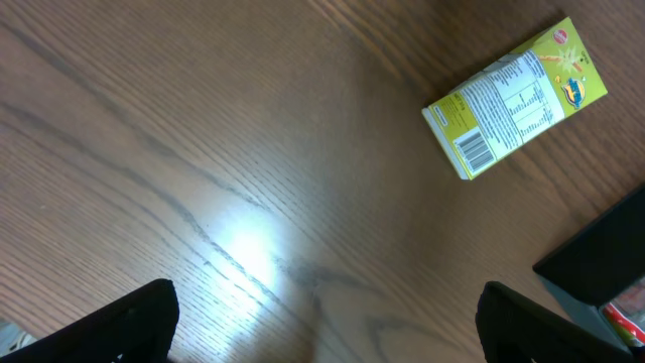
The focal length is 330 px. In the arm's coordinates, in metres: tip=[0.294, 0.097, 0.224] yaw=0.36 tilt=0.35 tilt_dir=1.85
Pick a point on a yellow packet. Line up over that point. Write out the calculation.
Yellow packet: pixel (540, 84)
Spot straight below the gripper: (316, 189)
Error right in the picture ≈ 0.197 m
Error up in the picture ≈ 0.100 m
Picture right, in the arm's axes = (cos(yaw), sin(yaw)) = (cos(0.36), sin(0.36)) = (0.936, 0.352)
Picture up, in the arm's axes = (-sin(yaw), cos(yaw)) = (-0.352, 0.936)
Move = error right × picture right + error up × picture up = 0.197 × (0.936, 0.352) + 0.100 × (-0.352, 0.936) = (0.149, 0.163) m
Goal = tip + move = (0.294, 0.097) + (0.149, 0.163) = (0.443, 0.260) m
Distance to move = √(0.149² + 0.163²) = 0.221 m
Lined up already (within 0.02 m)? 0.221 ≥ 0.02, so no
